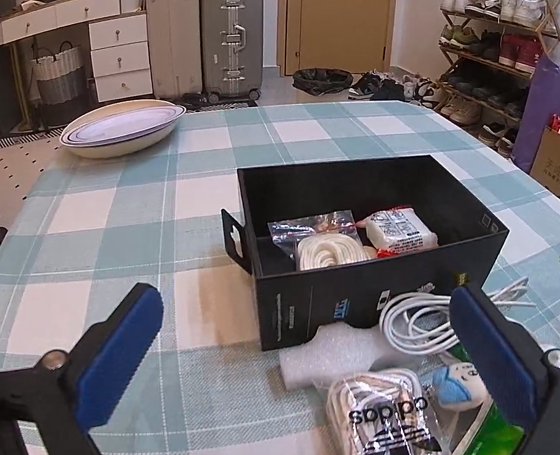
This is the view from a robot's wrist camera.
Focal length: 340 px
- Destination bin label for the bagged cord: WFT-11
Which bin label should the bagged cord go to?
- The bagged cord should go to the bin labelled WFT-11.
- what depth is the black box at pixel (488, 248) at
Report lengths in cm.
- 20.5 centimeters
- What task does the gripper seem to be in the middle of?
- Sorting small items on a table
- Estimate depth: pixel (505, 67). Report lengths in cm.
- 117.8 centimeters
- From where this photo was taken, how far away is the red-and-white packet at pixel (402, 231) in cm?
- 27.7 centimeters
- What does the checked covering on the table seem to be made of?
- Fabric or a cloth-like material
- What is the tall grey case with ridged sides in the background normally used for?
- It is normally used for carrying clothes and belongings when travelling.
